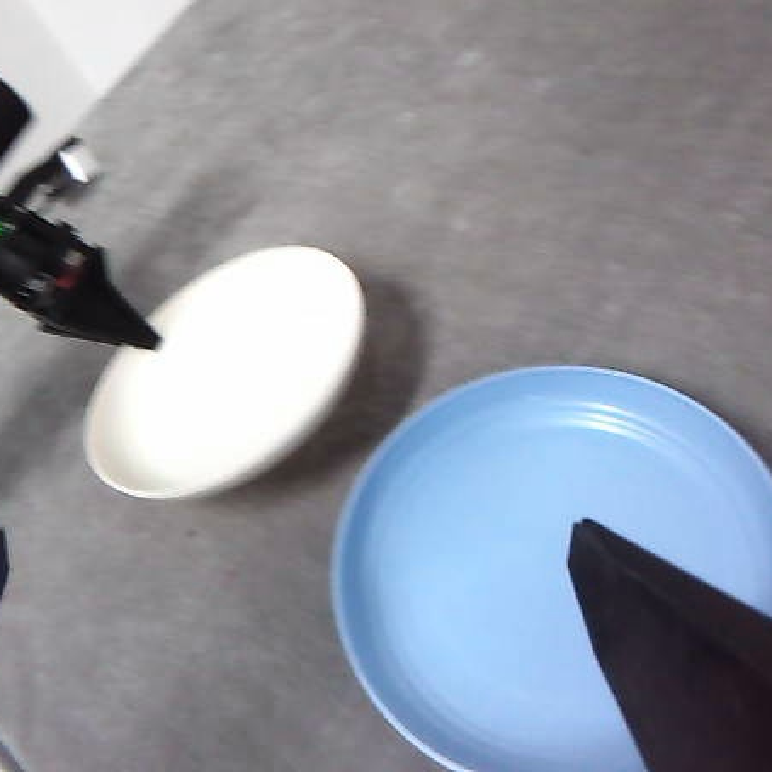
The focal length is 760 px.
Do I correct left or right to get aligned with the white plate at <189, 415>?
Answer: left
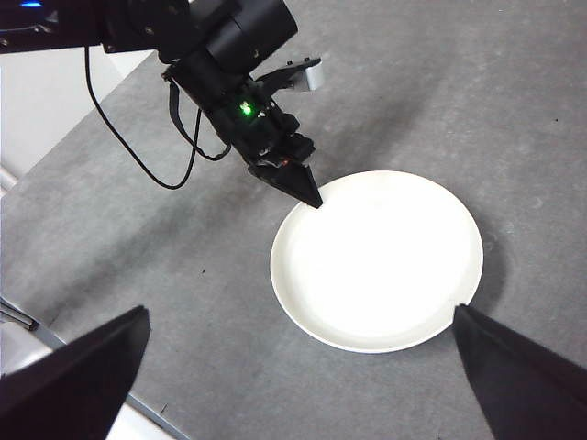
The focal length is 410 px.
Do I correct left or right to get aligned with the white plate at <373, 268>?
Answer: right
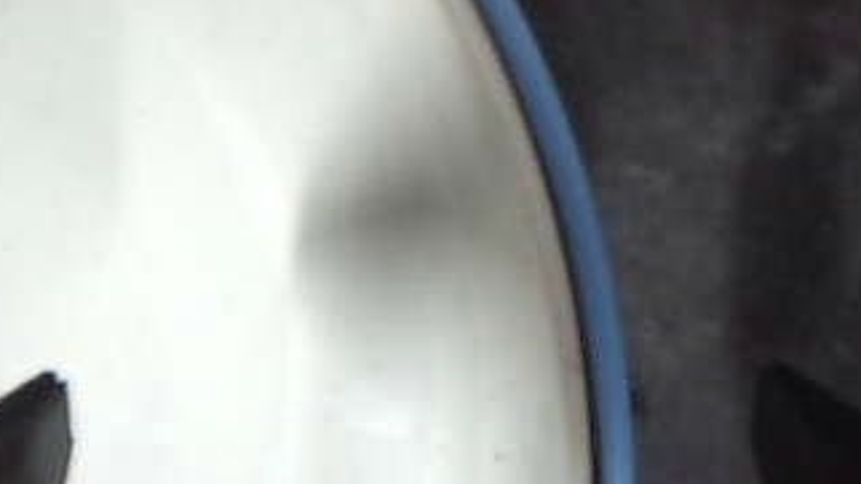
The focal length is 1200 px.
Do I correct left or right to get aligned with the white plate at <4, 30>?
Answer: left
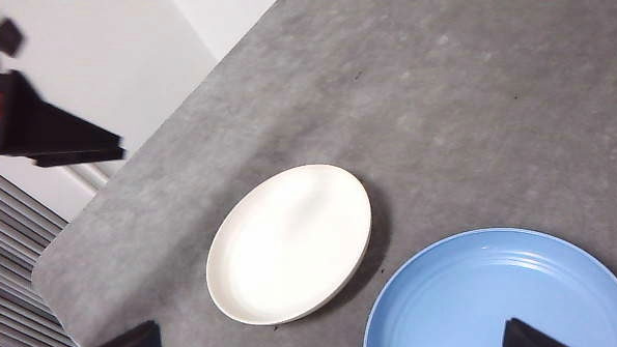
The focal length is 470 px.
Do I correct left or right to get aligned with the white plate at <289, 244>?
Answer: left
